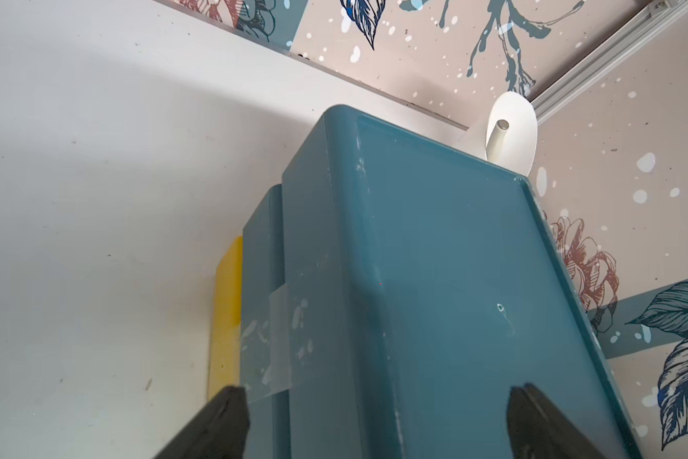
Prompt: The yellow slab at (226, 317) - right of the hand or not? Answer yes or no.
Response: No.

Prompt: if the hand moves 20 cm straight ahead, does it still fall short of the yellow slab at (226, 317)
Answer yes or no.
Response: No.

